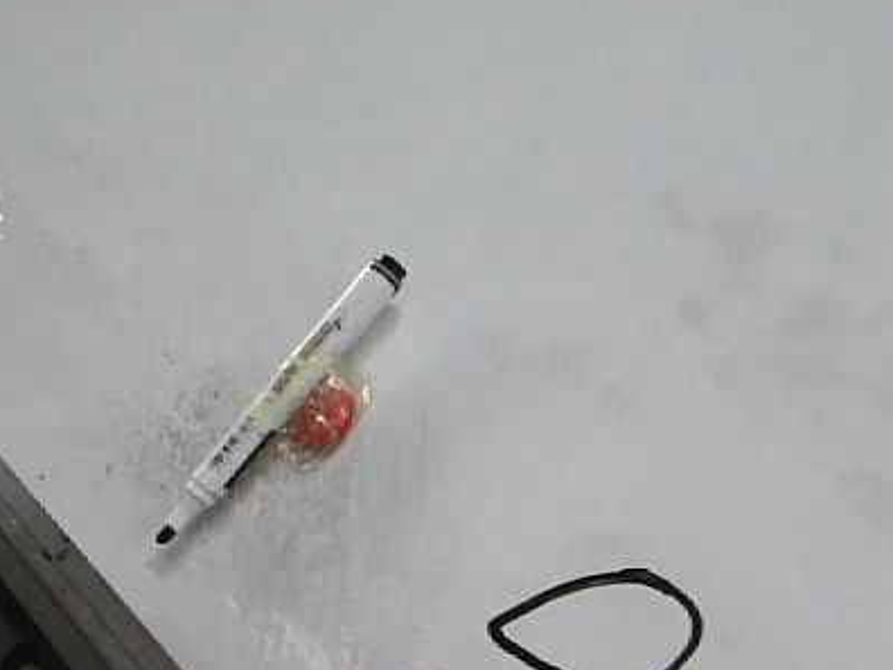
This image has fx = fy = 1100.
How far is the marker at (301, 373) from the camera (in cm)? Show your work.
Physical size ≈ 14.2 cm
Opposite edges: (157, 543), (395, 263)
Size in the image = √((395 − 157)² + (543 − 263)²) = 367 px
Distance from the camera = focal length × physical size / size in the image = 1100 × 14.2 / 367 = 42.6 cm
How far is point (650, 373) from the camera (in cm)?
38.3
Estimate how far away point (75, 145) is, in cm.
57.2
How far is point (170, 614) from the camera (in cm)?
41.5
